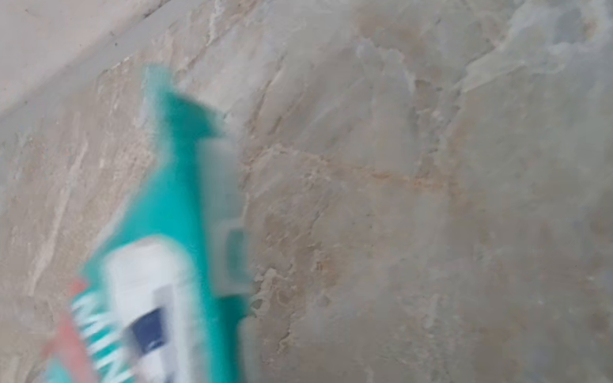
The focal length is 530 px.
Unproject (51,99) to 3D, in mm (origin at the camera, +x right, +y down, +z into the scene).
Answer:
(-147, -47, 303)

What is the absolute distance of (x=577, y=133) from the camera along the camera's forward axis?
0.506 ft

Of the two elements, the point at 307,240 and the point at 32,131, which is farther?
the point at 32,131

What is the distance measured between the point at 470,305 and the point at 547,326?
0.063ft

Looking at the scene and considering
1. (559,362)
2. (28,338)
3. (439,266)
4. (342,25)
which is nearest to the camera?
(559,362)

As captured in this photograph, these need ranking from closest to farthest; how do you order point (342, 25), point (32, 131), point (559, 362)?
point (559, 362) → point (342, 25) → point (32, 131)

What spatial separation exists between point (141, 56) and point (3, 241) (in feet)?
0.40

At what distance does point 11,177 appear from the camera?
0.29 m

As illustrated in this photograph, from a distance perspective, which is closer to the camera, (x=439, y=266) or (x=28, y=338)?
(x=439, y=266)

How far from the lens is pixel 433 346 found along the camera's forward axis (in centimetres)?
14.8

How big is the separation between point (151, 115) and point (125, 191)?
0.03m

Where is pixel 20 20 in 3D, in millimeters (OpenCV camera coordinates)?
(-159, -85, 299)

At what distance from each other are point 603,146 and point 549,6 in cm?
4.4

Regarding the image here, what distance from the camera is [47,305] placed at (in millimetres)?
243

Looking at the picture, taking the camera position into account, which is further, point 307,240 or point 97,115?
point 97,115

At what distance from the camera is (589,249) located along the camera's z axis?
14.2 centimetres

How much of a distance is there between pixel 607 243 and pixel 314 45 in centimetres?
11.8

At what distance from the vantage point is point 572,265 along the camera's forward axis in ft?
0.46

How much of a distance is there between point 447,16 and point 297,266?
88 millimetres

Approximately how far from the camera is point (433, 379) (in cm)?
14.4

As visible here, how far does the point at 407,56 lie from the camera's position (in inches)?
7.45

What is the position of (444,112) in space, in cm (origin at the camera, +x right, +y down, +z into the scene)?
(4.1, -2.0, 17.5)

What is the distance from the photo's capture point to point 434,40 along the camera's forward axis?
0.19 meters
